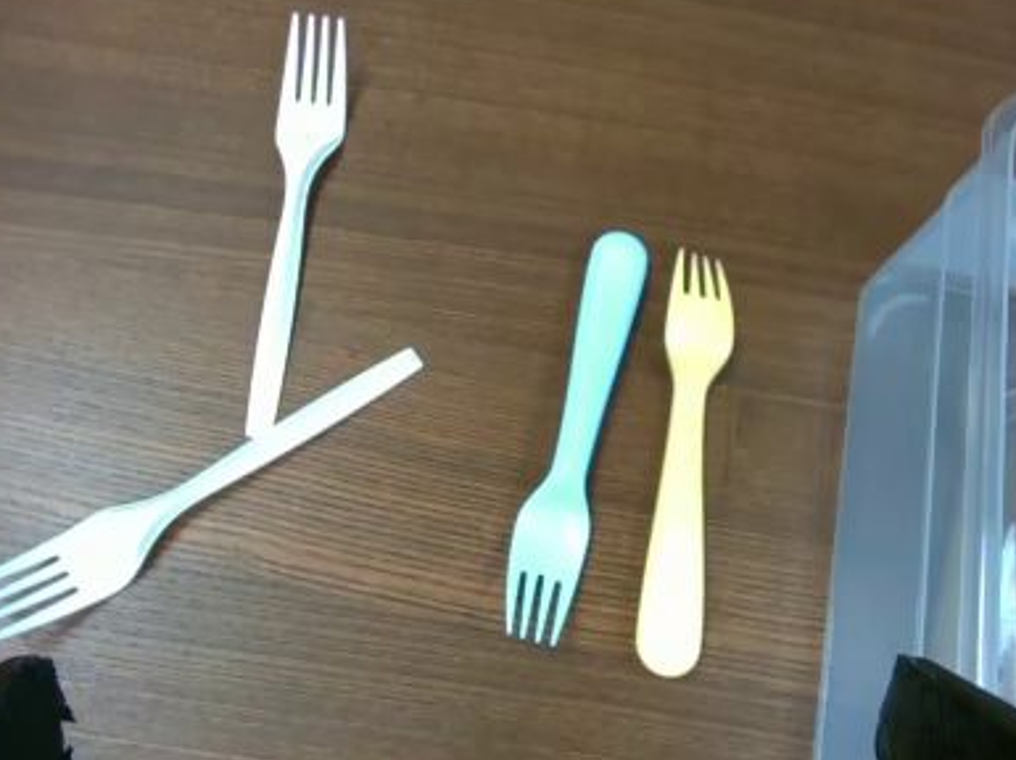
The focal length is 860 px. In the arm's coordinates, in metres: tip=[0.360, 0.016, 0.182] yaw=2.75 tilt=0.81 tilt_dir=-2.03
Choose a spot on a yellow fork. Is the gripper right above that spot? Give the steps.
Yellow fork: pixel (700, 302)
Where the gripper would land: (431, 706)
Offset right in the image ≈ 0.097 m
Offset up in the image ≈ 0.143 m
Image right, in the arm's axes = (cos(yaw), sin(yaw)) = (cos(2.75), sin(2.75)) = (-0.924, 0.382)
Image up, in the arm's axes = (-sin(yaw), cos(yaw)) = (-0.382, -0.924)
Move = offset right * image right + offset up * image up = 0.097 * (-0.924, 0.382) + 0.143 * (-0.382, -0.924) = (-0.144, -0.095) m
New position = tip + move = (0.360, 0.016) + (-0.144, -0.095) = (0.216, -0.079) m
Distance to move = sqrt((-0.144)^2 + (-0.095)^2) = 0.173 m
Lined up (within 0.02 m)? 0.173 >= 0.02, so no
